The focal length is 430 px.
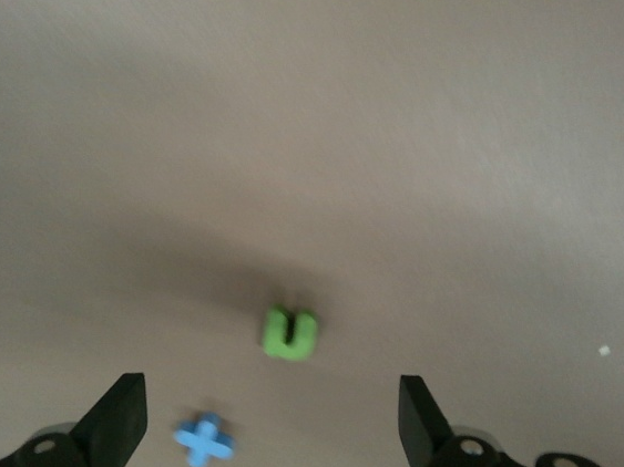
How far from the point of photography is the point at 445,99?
0.612 feet

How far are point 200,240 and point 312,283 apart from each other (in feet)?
0.184

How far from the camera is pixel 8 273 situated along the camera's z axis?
19.6 cm

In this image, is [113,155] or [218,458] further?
[218,458]

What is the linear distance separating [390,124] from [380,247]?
0.056 meters

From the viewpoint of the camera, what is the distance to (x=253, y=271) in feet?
0.662

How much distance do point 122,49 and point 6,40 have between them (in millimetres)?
47

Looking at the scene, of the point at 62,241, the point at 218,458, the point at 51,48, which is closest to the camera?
the point at 51,48

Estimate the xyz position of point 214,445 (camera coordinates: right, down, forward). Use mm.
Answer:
(-50, 109, 217)

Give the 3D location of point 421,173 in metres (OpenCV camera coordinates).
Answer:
(0.049, -0.027, 0.194)

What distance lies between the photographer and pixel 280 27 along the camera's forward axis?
176mm

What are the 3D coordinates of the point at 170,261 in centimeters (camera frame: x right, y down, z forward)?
(-6.6, 1.3, 19.9)

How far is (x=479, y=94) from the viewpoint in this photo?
0.613ft

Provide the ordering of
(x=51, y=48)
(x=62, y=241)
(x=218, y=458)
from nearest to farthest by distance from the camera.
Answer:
(x=51, y=48), (x=62, y=241), (x=218, y=458)

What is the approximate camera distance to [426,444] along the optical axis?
118 mm

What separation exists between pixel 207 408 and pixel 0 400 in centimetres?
10.5

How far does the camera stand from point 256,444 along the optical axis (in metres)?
0.226

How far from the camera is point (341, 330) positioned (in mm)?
212

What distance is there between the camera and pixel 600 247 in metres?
0.207

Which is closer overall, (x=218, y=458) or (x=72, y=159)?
(x=72, y=159)

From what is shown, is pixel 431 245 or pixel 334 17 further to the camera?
pixel 431 245

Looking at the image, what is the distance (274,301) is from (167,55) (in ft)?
0.388

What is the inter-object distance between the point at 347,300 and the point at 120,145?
125mm
